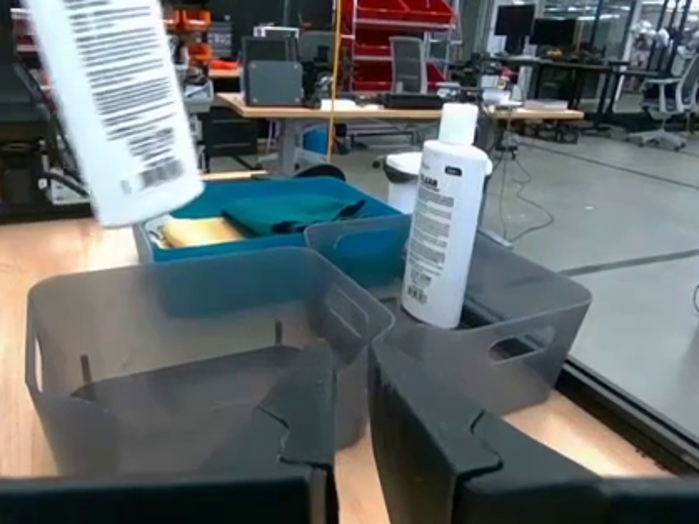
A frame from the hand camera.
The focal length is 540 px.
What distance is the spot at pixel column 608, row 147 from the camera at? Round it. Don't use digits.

nineteen feet

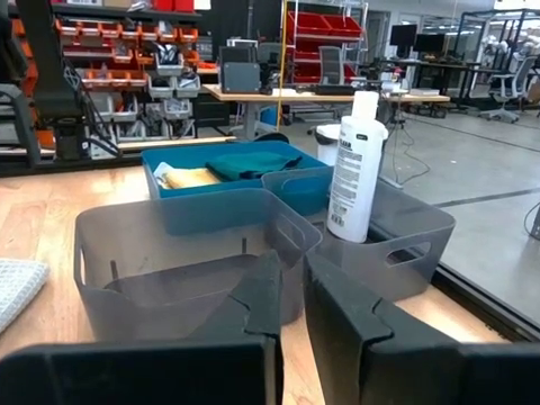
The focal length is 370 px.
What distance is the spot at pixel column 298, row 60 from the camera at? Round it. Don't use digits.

fifteen feet

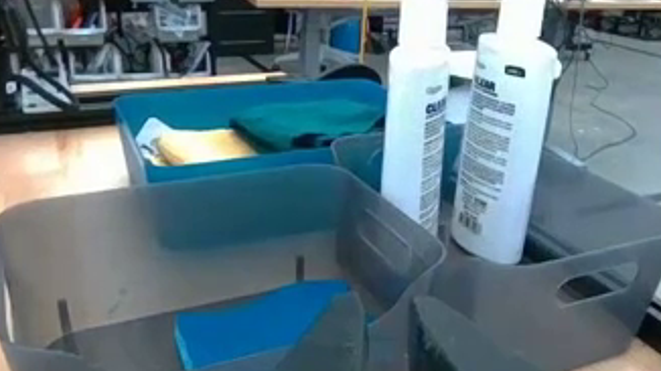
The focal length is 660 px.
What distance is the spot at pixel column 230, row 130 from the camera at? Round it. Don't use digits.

two feet

